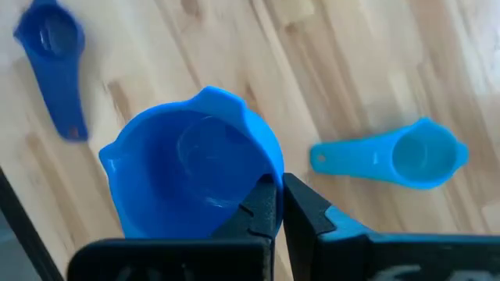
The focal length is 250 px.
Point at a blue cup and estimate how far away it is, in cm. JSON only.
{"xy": [412, 157], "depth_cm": 24.7}
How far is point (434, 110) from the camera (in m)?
0.26
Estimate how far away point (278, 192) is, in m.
0.09
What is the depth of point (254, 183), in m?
0.13
